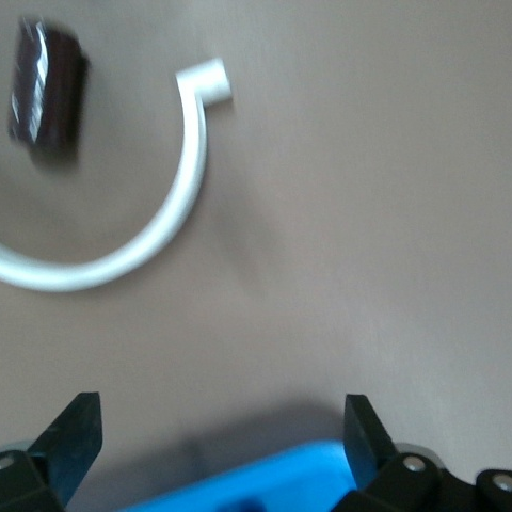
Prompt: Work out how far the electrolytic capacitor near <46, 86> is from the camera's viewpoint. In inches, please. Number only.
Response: 8.3

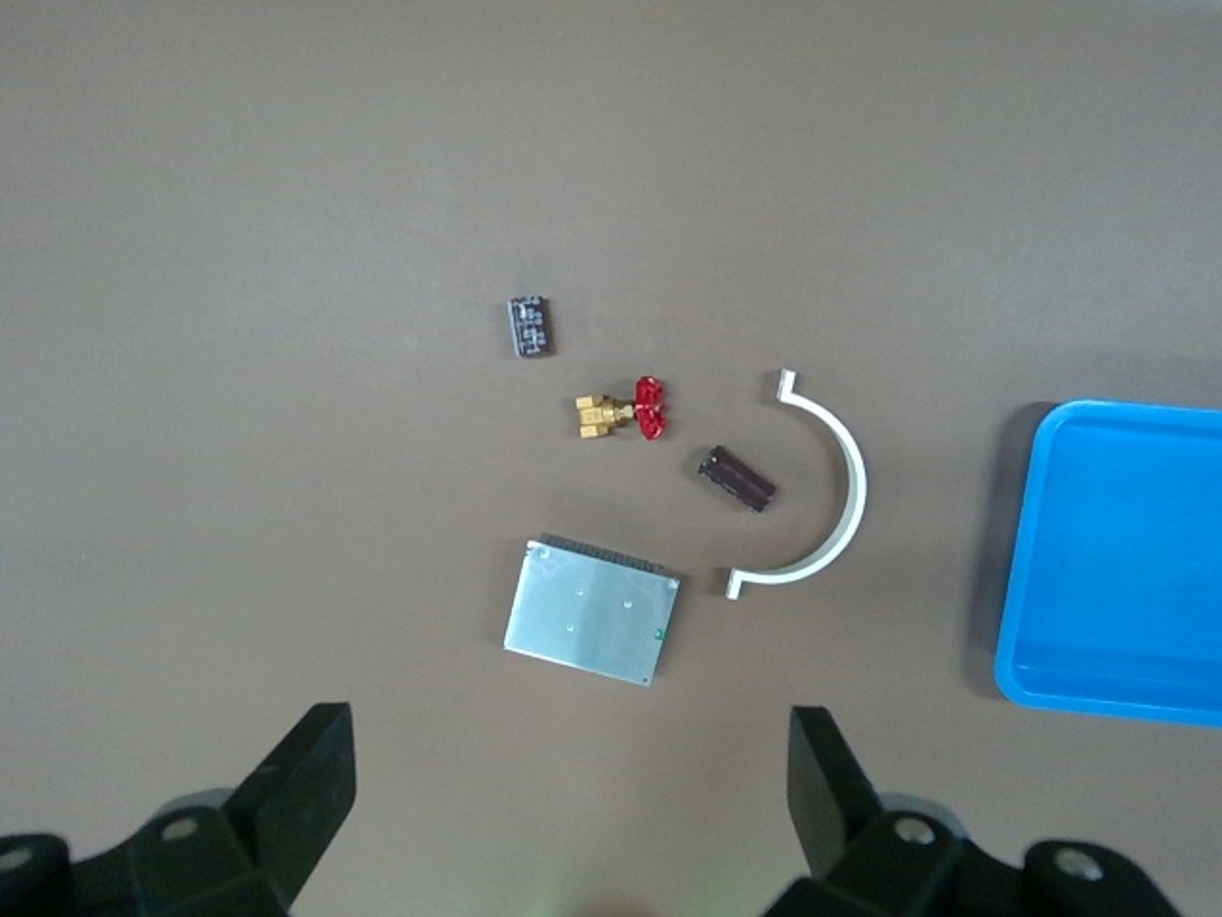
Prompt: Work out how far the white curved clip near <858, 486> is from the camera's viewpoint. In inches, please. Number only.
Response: 24.1

